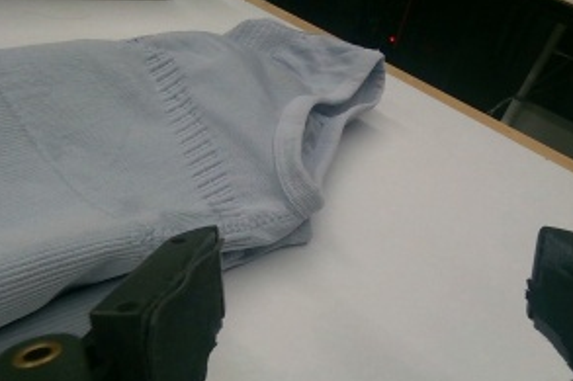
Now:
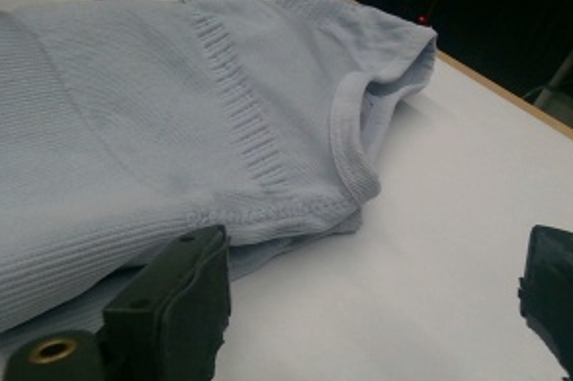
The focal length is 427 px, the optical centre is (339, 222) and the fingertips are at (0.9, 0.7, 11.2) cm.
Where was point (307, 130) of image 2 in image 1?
[254, 151]
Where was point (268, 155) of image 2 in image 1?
[218, 176]
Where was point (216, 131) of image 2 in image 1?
[167, 157]
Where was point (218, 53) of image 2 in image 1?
[168, 86]
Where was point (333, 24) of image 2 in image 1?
[285, 52]
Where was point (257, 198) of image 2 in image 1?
[203, 216]
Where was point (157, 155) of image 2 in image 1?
[110, 181]
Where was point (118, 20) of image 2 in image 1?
[72, 61]
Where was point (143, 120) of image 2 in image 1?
[97, 150]
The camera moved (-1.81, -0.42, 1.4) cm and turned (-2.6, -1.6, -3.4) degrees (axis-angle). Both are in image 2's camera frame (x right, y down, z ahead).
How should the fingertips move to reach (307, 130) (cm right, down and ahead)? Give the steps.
Match in image 1: (254, 151)
Lens distortion: small
Without the rotation = (254, 151) rotated by (2.6, 1.6, 3.4) degrees = (271, 127)
Shift in x = 271 − 307 = -36 px
Pixels from centre = 271 − 339 = -68 px
Depth = (focal length × move right − pixels from centre × move ahead) / shift = (427 × (-1.81) − (-68) × 1.4) / (-36) = (-772.87 − (-95.2)) / (-36) = -677.67 / (-36) = 18.8 cm
Right of the camera = (x − centre x) × depth / focal length = (307 − 339) × 18.8 / 427 = -1.4 cm
Down from the camera = (y − centre y) × depth / focal length = (130 − 222) × 18.8 / 427 = -4.1 cm
From the fingertips = (right, down, depth) − fingertips = (-1.4, -4.1, 18.8) − (0.9, 0.7, 11.2) = (-2.3, -4.8, 7.6) cm
Would closing now pinch that exact spot? no
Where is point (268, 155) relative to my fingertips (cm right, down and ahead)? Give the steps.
Match in image 1: (218, 176)
Lens distortion: small
Without the rotation = (218, 176) rotated by (2.6, 1.6, 3.4) degrees = (234, 150)
Shift in x = 234 − 268 = -34 px
Pixels from centre = 234 − 339 = -105 px
Depth = (focal length × move right − pixels from centre × move ahead) / shift = (427 × (-1.81) − (-105) × 1.4) / (-34) = (-772.87 − (-147)) / (-34) = -625.87 / (-34) = 18.4 cm
Right of the camera = (x − centre x) × depth / focal length = (268 − 339) × 18.4 / 427 = -3.1 cm
Down from the camera = (y − centre y) × depth / focal length = (155 − 222) × 18.4 / 427 = -2.9 cm
From the fingertips = (right, down, depth) − fingertips = (-3.1, -2.9, 18.4) − (0.9, 0.7, 11.2) = (-4.0, -3.6, 7.2) cm
Would closing now pinch that exact spot? no
